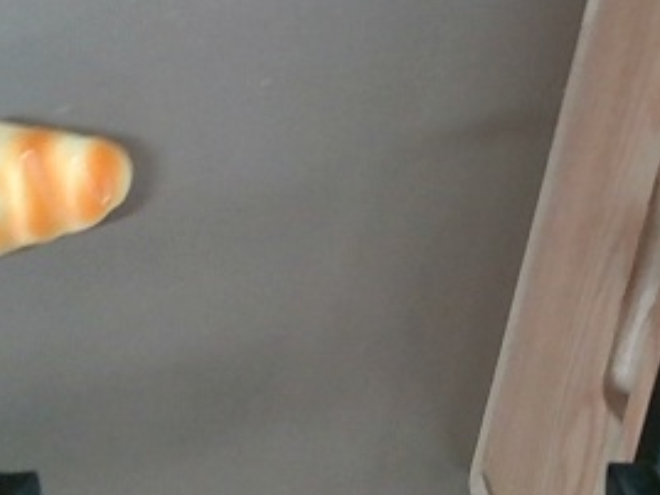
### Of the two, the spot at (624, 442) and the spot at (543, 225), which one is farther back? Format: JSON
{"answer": "spot at (543, 225)"}

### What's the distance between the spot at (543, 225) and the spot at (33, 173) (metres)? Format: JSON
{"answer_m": 0.234}

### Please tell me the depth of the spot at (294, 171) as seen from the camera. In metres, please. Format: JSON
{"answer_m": 0.457}

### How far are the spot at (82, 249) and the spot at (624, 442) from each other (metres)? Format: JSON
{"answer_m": 0.268}

